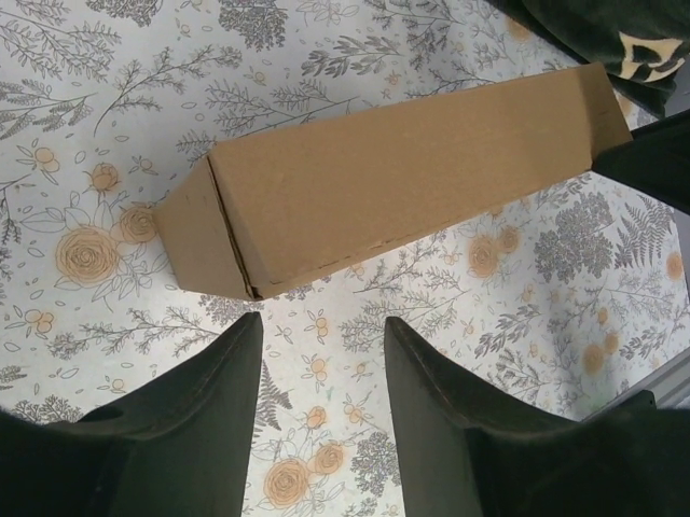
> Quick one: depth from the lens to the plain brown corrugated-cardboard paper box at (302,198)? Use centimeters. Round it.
18cm
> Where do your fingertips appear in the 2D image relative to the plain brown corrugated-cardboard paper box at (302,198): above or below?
below
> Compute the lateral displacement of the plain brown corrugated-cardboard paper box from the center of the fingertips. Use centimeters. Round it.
left: 1cm
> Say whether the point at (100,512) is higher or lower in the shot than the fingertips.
lower
